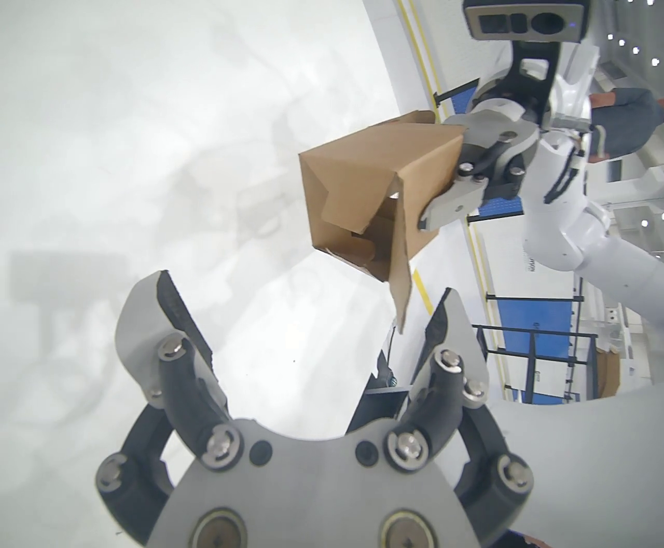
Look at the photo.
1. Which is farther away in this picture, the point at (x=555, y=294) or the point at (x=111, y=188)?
I think the point at (x=555, y=294).
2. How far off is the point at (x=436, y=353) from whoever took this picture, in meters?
Its depth is about 0.087m.
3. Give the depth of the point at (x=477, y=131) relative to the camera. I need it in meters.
0.178m or so.
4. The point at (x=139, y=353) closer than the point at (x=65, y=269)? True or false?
True.
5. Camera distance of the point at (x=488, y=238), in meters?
Approximately 3.116m.
